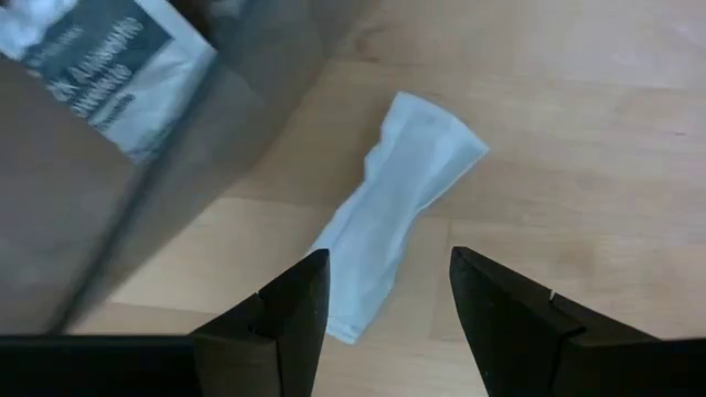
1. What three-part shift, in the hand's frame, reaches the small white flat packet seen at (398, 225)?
5 millimeters to the right, 5 millimeters up, 15 millimeters forward.
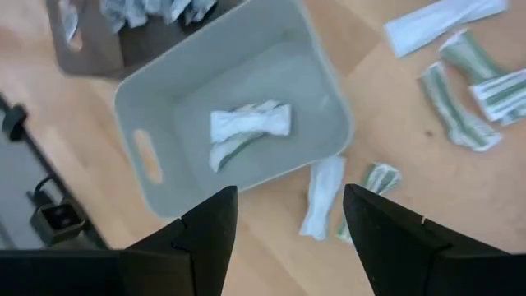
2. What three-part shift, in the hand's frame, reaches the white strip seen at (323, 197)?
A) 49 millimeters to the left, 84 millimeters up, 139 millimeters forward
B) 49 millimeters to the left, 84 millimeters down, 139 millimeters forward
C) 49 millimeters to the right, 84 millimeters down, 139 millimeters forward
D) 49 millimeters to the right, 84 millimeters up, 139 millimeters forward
C) 49 millimeters to the right, 84 millimeters down, 139 millimeters forward
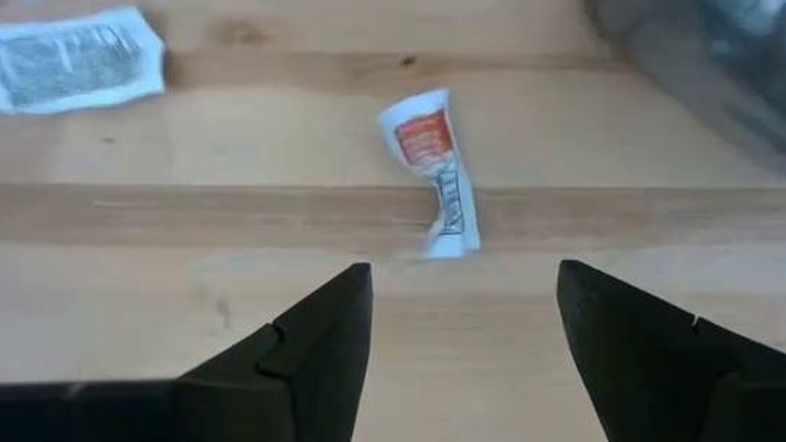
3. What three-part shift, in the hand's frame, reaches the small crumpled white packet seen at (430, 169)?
6 millimeters to the left, 8 millimeters up, 64 millimeters forward.
